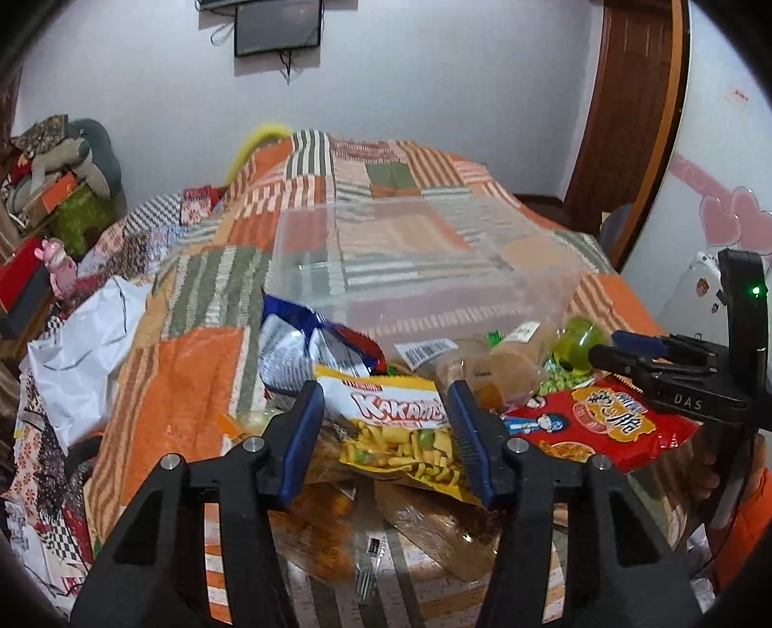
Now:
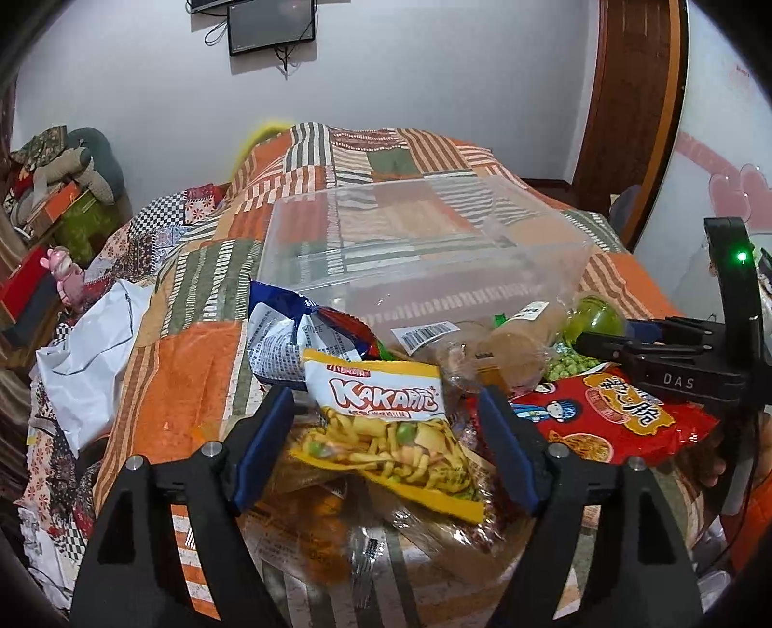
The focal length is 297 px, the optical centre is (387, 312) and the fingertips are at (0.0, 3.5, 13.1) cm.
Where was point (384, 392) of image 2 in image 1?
[399, 405]
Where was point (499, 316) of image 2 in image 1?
[493, 334]
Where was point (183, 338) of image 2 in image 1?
[184, 343]
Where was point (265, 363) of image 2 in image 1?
[275, 373]
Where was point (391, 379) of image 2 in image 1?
[400, 393]
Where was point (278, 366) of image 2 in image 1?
[289, 377]
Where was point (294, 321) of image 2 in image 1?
[305, 335]
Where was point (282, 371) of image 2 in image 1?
[294, 382]
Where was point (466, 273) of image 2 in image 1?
[462, 291]
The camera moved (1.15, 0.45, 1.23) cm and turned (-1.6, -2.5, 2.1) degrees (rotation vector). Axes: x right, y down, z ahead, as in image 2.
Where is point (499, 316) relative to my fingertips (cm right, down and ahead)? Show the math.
Match in image 1: (493, 334)
Lens distortion: small
With the camera's turn undone = (493, 334) rotated by (1.6, 2.5, -2.1) degrees = (508, 322)
Parallax in x = 508 - 499 = 9 px, too small to triangulate
Estimated depth: about 22.9 cm
Right of the camera: about 9.1 cm
Down from the camera: about 0.4 cm
Offset = (right, down, depth) - fingertips = (9.1, 0.4, 22.9) - (0.0, 3.5, 13.1) = (9.1, -3.1, 9.8) cm
Would the fingertips close on that exact spot? no
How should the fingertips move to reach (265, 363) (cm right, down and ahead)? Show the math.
Match in image 1: (275, 373)
Lens distortion: too large to triangulate
Estimated depth: about 15.6 cm
Right of the camera: about -6.9 cm
Down from the camera: about 2.9 cm
Offset = (right, down, depth) - fingertips = (-6.9, 2.9, 15.6) - (0.0, 3.5, 13.1) = (-6.9, -0.6, 2.5) cm
Would the fingertips close on that exact spot? no
